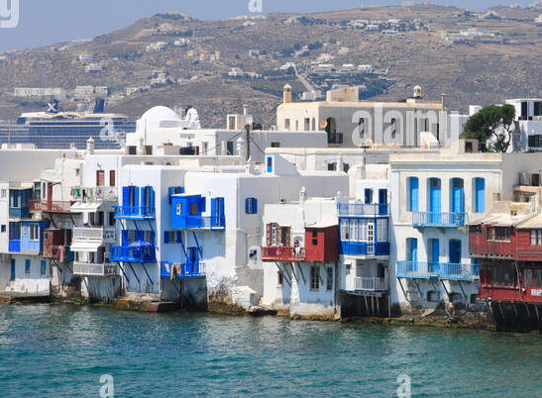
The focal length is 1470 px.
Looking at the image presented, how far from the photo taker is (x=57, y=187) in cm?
6931

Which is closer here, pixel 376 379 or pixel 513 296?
pixel 376 379

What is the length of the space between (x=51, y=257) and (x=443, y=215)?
803 inches

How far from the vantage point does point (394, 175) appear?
59034 millimetres

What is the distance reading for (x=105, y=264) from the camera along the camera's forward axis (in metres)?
66.6

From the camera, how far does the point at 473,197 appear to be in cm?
5771

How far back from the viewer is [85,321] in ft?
203

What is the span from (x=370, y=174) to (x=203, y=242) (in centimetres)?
792

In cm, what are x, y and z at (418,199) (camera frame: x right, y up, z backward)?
(589, -2, -5846)

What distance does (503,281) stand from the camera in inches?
2167

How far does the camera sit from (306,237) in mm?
59115

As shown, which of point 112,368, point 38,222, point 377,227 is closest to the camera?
point 112,368

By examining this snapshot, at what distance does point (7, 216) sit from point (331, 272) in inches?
729

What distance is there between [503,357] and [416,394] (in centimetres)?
737

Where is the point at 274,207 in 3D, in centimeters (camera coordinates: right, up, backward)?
(17, -35, -6094)

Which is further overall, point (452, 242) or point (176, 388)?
point (452, 242)

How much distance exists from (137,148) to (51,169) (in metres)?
7.77

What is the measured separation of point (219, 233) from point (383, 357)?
50.5 ft

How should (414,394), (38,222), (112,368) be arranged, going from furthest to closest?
(38,222) → (112,368) → (414,394)

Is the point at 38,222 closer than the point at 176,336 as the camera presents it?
No

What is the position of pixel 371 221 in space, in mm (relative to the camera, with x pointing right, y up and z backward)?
(3975, -890, -58339)

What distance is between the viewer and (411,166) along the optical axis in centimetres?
5884

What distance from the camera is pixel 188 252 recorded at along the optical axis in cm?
6407
